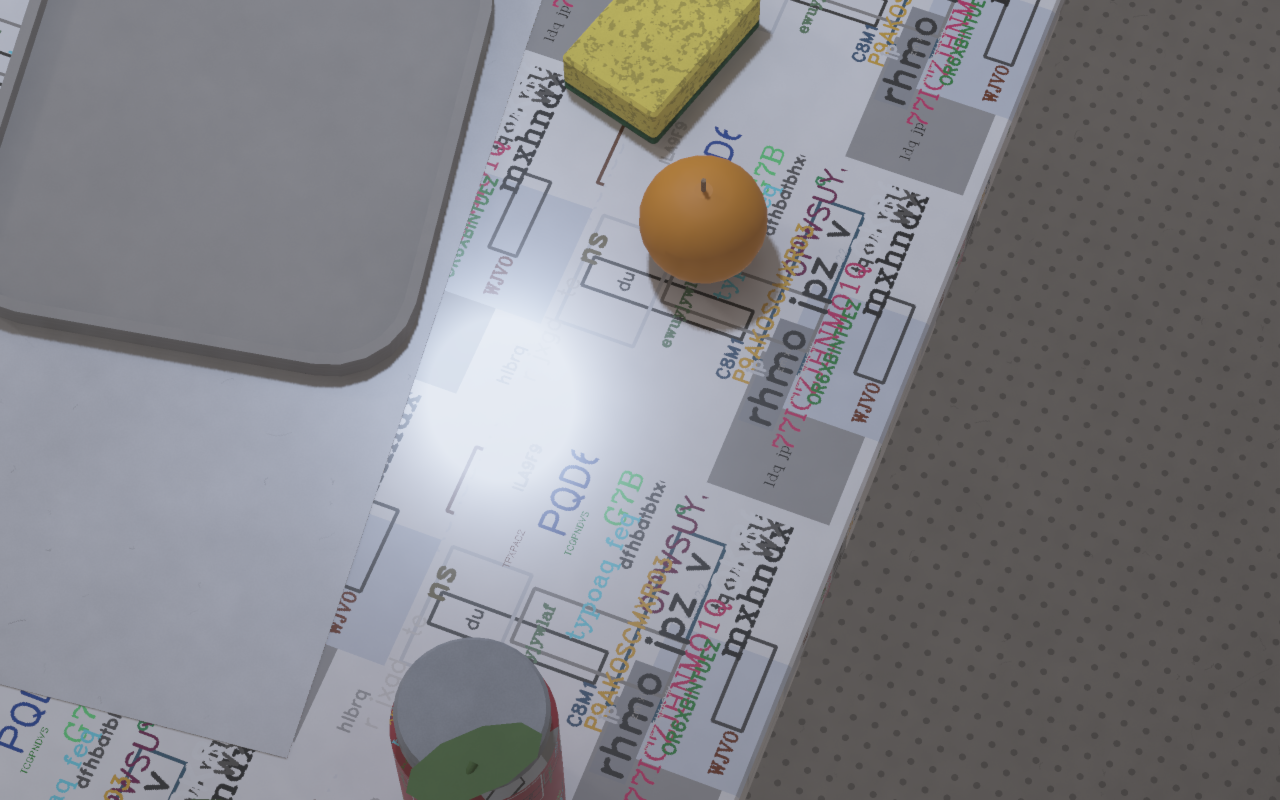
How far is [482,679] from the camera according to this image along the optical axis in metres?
1.57

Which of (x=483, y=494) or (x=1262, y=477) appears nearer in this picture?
(x=483, y=494)

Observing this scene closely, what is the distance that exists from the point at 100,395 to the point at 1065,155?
112.1 cm

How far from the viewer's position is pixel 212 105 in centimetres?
186.1

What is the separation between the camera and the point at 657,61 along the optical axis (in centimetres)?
183.7

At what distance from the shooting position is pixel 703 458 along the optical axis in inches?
69.67

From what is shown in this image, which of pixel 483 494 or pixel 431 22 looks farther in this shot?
pixel 431 22

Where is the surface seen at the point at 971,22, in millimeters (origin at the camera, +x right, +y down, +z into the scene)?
(181, -206, 1882)

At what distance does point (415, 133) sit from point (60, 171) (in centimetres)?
19.0

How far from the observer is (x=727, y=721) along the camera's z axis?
1.71 meters

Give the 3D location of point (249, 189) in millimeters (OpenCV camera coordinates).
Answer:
(-208, -112, 1838)

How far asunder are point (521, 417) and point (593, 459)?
0.04 metres

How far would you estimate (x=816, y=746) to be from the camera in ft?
8.19

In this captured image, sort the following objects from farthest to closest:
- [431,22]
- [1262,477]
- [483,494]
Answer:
1. [1262,477]
2. [431,22]
3. [483,494]

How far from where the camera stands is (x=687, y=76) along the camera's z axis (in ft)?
6.02

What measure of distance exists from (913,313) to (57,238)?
45.3 centimetres

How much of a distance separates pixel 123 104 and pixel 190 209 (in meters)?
0.08

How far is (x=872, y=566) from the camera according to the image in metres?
2.56

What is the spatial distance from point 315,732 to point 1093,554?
3.240ft

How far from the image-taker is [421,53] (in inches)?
73.75

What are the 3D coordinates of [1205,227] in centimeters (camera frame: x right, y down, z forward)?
(43.9, -13.4, 267.8)

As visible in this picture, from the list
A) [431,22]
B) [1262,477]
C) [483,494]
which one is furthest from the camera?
[1262,477]

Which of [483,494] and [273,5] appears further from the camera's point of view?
[273,5]
